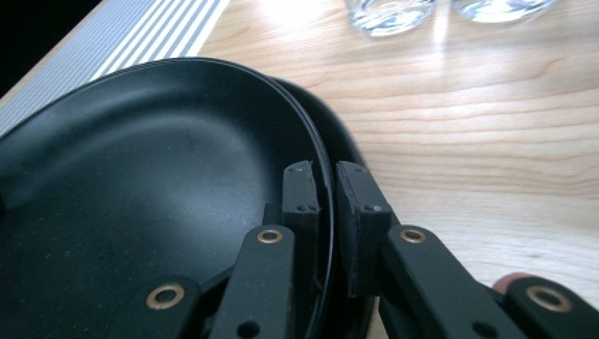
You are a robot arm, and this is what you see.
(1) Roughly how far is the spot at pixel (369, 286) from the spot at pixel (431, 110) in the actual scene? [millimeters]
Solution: Around 126 millimeters, point to point.
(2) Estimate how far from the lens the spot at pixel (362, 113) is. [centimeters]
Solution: It's roughly 18.6 centimeters from the lens.
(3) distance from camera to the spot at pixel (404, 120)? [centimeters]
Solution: Roughly 17.3 centimeters.
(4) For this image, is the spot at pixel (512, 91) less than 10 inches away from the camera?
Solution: Yes
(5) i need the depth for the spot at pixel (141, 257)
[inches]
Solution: Approximately 6.1 inches.
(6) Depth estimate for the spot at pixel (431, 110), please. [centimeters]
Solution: I'd estimate 17.1 centimeters.
